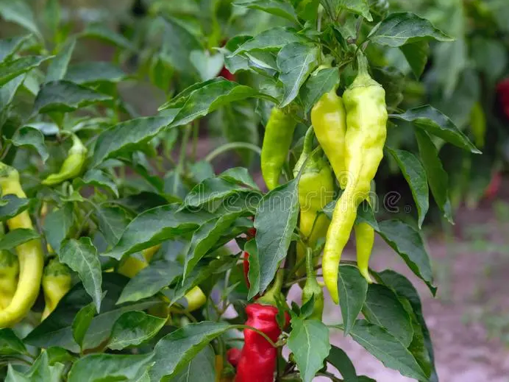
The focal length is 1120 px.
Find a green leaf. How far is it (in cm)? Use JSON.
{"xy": [74, 305], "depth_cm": 79.1}
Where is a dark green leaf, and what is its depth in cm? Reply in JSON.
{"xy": [273, 231], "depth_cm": 71.1}
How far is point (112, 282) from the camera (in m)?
0.815
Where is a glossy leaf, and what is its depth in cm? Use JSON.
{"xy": [84, 266], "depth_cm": 75.9}
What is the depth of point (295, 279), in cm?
79.8
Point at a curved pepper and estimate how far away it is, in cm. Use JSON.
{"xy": [356, 164], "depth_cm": 71.8}
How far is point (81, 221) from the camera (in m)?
0.853
